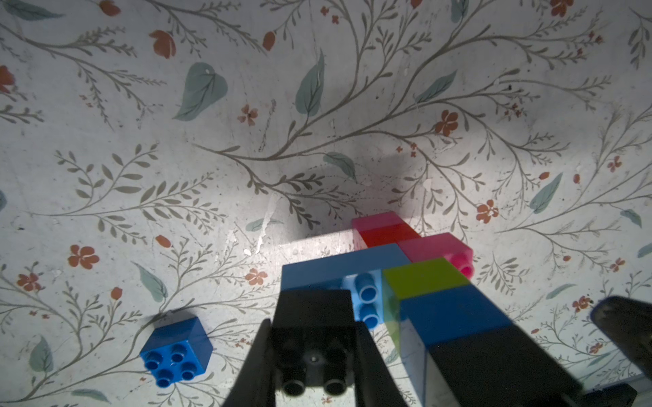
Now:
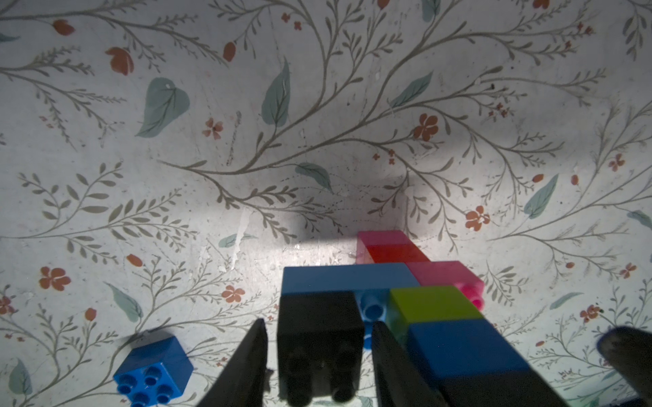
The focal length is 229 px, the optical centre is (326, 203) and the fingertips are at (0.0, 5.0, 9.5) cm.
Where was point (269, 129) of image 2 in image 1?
[301, 118]
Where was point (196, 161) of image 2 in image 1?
[229, 146]
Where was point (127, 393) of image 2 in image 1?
[153, 369]
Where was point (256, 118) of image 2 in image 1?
[290, 106]
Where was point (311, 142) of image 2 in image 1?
[340, 132]
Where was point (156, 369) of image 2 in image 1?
[181, 346]
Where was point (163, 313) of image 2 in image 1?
[187, 294]
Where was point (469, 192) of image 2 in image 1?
[481, 186]
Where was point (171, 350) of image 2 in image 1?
[194, 330]
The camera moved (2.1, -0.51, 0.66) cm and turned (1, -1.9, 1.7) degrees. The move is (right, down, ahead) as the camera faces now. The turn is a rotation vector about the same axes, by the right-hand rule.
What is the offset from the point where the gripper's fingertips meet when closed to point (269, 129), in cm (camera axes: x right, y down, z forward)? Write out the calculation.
Match in image 1: (301, 118)
Lens distortion: small
Without the rotation = (301, 118) rotated by (-1, 1.9, -1.7) degrees = (306, 123)
Disparity in x = 306 - 269 = 37 px
Pixels from centre = 306 - 326 = -20 px
Depth = (focal length * move right - pixels from centre * move ahead) / disparity = (229 * 2.1 - (-20) * 0.66) / 37 = (480.9 - (-13.2)) / 37 = 494.1 / 37 = 13.4 cm
Right of the camera: about -3.4 cm
Down from the camera: about -4.1 cm
From the fingertips = (right, down, depth) - fingertips = (-3.4, -4.1, 13.4) - (0.0, 5.0, 9.5) = (-3.4, -9.1, 3.9) cm
Between the fingers? no
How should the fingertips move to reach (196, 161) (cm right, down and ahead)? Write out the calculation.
Match in image 1: (229, 146)
Lens distortion: small
Without the rotation = (229, 146) rotated by (-1, 1.9, -1.7) degrees = (237, 154)
Disparity in x = 237 - 196 = 41 px
Pixels from centre = 237 - 326 = -89 px
Depth = (focal length * move right - pixels from centre * move ahead) / disparity = (229 * 2.1 - (-89) * 0.66) / 41 = (480.9 - (-58.74)) / 41 = 539.64 / 41 = 13.2 cm
Right of the camera = (x - centre x) * depth / focal length = (196 - 326) * 13.2 / 229 = -7.5 cm
Down from the camera = (y - centre y) * depth / focal length = (161 - 203) * 13.2 / 229 = -2.4 cm
From the fingertips = (right, down, depth) - fingertips = (-7.5, -2.4, 13.2) - (0.0, 5.0, 9.5) = (-7.5, -7.4, 3.7) cm
Between the fingers? no
